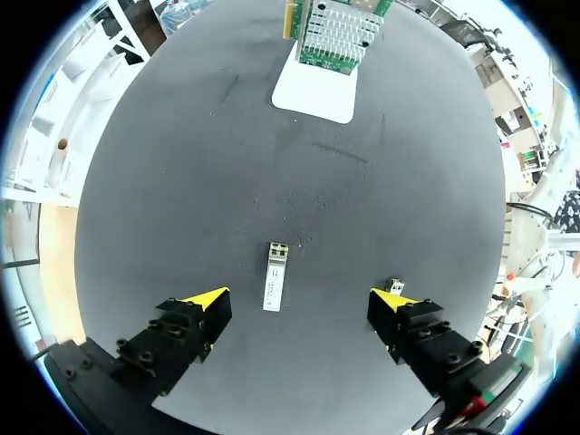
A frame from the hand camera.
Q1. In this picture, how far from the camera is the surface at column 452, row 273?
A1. About 17.8 centimetres.

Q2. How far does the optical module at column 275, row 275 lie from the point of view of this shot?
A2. About 14.6 centimetres.

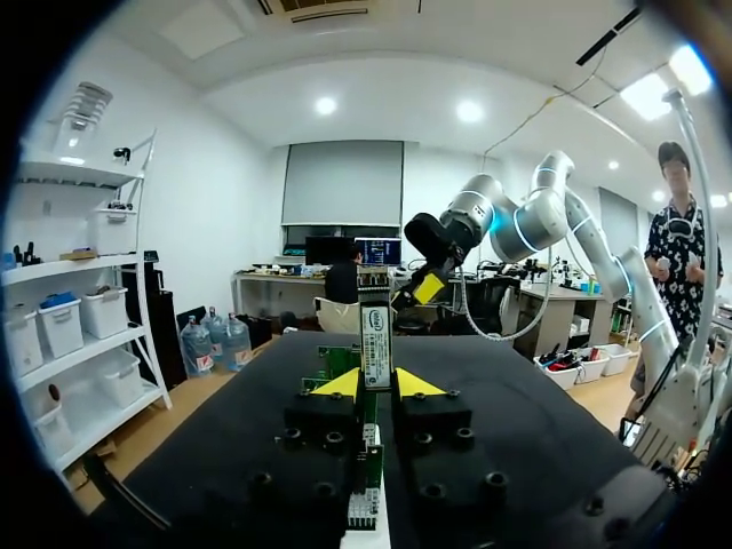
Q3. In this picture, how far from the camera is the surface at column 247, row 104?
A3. About 177.0 centimetres.

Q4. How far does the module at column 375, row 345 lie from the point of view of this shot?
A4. About 11.6 centimetres.

